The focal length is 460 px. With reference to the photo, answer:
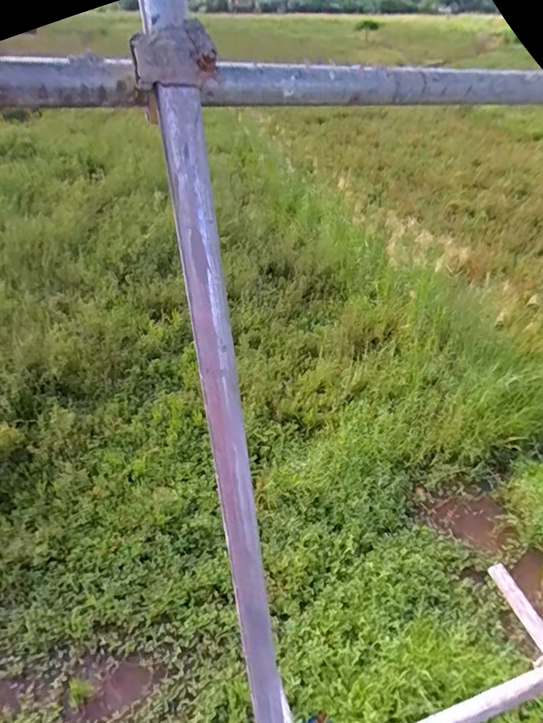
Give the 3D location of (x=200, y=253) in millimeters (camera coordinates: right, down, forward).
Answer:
(-81, -124, 523)

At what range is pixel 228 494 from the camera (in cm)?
60.5

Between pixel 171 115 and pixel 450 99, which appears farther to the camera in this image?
pixel 450 99

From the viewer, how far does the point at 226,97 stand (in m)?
0.559

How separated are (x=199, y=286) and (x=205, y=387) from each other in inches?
5.02

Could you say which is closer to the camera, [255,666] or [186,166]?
[186,166]

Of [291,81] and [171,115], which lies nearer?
[171,115]

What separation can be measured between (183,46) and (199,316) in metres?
0.277

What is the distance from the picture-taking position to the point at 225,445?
0.591m

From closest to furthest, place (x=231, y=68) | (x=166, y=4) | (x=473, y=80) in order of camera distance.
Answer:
(x=166, y=4) → (x=231, y=68) → (x=473, y=80)

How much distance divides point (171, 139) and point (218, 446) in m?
0.364

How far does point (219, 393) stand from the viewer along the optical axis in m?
0.570

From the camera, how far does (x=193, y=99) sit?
0.480 metres

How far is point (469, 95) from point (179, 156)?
1.562 ft

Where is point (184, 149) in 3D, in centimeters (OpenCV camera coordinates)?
(-9.4, -22.8, 49.0)

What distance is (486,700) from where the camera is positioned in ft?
3.527

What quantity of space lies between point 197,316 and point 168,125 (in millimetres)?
209

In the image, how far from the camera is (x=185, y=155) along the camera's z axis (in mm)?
493

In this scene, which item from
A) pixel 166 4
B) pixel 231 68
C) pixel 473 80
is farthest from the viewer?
pixel 473 80

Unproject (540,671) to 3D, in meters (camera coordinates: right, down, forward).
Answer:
(0.645, 0.742, 1.092)

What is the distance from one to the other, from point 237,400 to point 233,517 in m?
0.161

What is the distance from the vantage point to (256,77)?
55.9cm

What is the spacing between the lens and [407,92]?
63.8 cm
